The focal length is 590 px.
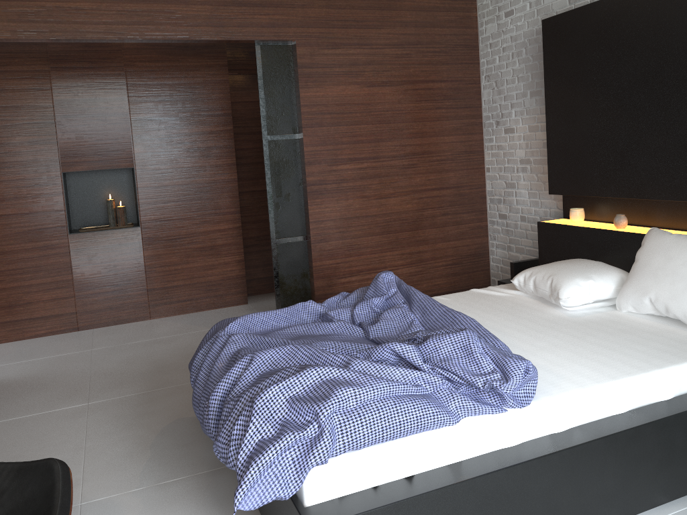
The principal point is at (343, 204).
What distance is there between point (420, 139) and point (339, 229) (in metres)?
0.94

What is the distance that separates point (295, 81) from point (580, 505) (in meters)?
3.17

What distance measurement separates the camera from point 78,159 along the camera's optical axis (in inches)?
188

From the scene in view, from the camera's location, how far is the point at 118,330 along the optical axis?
4.79m

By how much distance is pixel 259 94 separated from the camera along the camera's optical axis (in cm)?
414

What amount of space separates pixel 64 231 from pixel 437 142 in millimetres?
3053

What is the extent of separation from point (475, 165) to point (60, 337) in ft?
11.7

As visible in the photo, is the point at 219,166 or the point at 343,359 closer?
the point at 343,359

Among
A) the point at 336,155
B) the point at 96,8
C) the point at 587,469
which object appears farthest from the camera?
the point at 336,155

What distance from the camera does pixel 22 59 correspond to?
4.59m

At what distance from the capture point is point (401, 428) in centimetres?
173

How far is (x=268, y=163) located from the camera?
4.19 m

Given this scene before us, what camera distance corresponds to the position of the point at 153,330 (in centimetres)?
472

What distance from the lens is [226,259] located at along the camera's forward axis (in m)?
5.26

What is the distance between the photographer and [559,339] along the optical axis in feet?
8.30

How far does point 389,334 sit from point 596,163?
1.77 meters

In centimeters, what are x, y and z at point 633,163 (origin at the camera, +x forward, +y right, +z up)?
(320, 157, 22)

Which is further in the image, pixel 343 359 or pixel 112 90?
pixel 112 90

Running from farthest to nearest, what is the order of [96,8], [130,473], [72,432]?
[96,8], [72,432], [130,473]

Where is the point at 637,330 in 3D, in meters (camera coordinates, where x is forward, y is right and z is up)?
(2.58, 1.28, -0.55)

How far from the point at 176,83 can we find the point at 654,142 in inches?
144

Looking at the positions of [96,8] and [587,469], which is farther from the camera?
[96,8]

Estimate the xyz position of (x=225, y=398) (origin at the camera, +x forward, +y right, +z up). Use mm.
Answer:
(2009, -401, -658)
